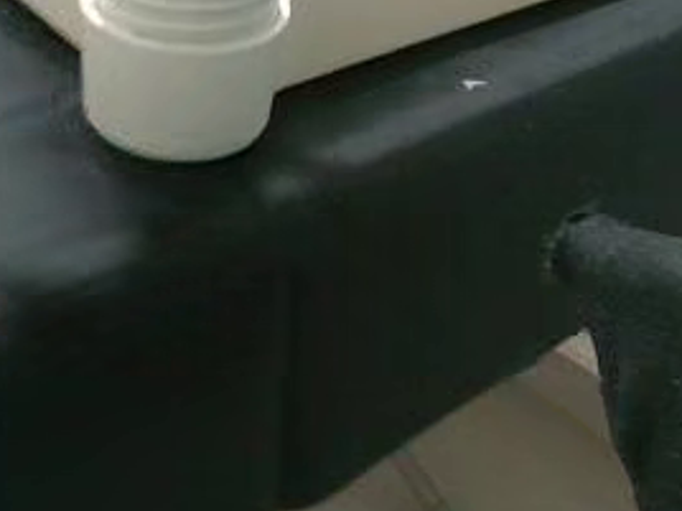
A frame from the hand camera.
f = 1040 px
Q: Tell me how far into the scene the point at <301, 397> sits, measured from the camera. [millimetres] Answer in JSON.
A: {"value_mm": 277}
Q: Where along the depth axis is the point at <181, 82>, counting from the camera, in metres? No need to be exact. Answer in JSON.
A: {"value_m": 0.24}
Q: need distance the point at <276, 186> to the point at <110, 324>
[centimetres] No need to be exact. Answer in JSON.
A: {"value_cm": 6}
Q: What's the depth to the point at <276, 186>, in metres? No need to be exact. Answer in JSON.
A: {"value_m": 0.26}
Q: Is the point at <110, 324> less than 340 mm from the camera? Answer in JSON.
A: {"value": true}
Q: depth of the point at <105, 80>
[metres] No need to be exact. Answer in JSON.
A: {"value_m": 0.25}
